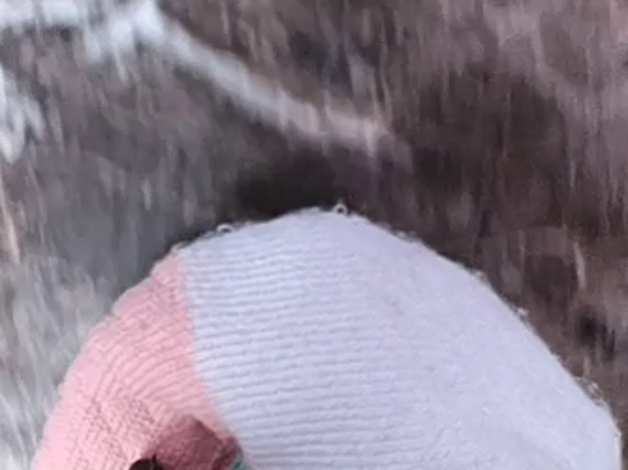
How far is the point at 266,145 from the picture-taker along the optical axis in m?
0.092

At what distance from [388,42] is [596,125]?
0.104 feet

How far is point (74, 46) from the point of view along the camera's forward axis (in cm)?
9.4

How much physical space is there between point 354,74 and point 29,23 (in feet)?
0.179

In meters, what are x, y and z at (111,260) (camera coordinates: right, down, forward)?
(-0.032, 0.004, 0.100)

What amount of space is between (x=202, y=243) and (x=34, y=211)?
0.106 ft

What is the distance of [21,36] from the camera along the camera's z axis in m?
0.095

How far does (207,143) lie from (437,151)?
3.3cm

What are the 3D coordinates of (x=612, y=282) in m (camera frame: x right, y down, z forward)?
(0.043, 0.008, 0.087)

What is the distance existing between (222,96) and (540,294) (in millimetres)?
54

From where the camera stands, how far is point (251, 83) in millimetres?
90

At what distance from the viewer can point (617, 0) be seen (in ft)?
0.260

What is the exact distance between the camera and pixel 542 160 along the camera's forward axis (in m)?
0.086

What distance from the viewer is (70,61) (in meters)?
0.095

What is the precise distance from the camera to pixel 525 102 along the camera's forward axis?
3.32 inches

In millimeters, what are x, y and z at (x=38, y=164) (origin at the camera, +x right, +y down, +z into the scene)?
(-46, -11, 99)

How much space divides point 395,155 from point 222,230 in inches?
1.08

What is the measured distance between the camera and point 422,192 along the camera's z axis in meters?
0.089
